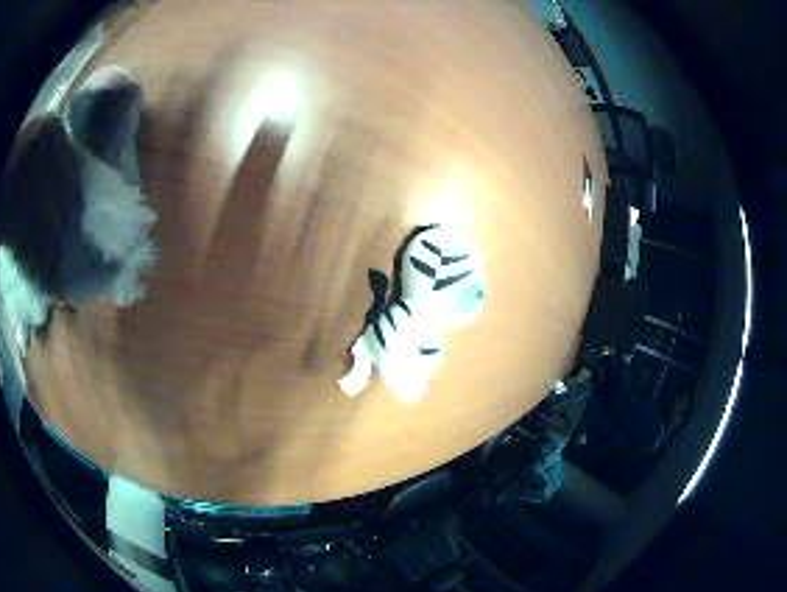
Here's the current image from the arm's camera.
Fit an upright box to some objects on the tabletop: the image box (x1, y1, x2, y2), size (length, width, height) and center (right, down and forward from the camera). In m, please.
white tiger toy: [338, 223, 488, 402], [0.120, 0.048, 0.050], [0.011, 0.015, 0.133] m

